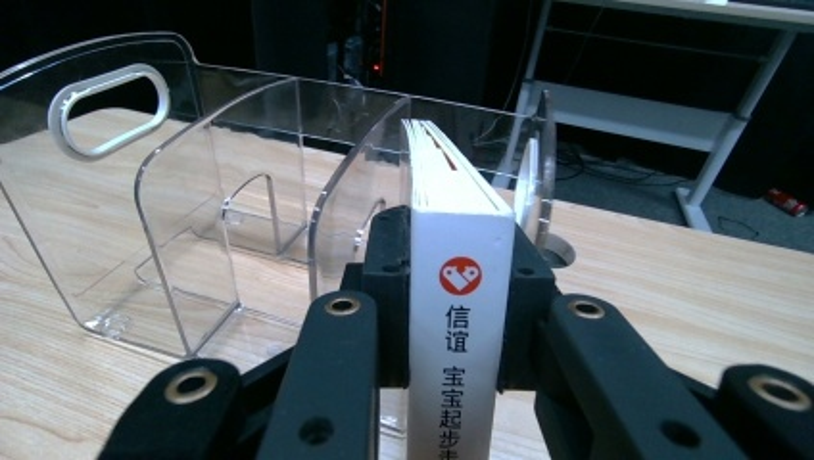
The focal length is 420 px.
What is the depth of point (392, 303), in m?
0.078
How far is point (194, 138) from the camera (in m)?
0.198
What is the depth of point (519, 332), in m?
0.079
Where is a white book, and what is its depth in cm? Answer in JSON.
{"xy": [461, 217], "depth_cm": 6.9}
